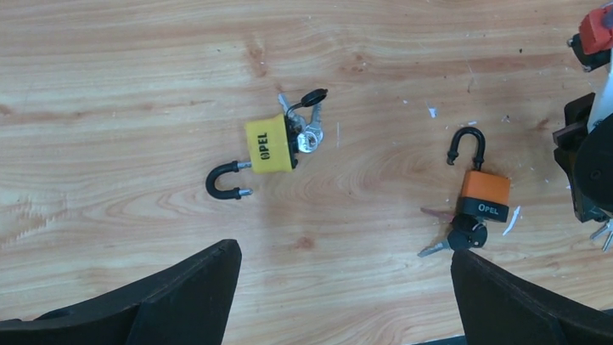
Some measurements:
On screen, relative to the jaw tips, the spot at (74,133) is higher.
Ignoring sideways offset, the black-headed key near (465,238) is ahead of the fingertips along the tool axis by 11.9 cm.
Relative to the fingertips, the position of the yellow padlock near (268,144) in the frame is higher.
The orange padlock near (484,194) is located 23.4 cm from the end effector's fingertips.
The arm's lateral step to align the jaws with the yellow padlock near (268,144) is 6.6 cm left.
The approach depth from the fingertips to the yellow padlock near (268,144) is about 15.3 cm.
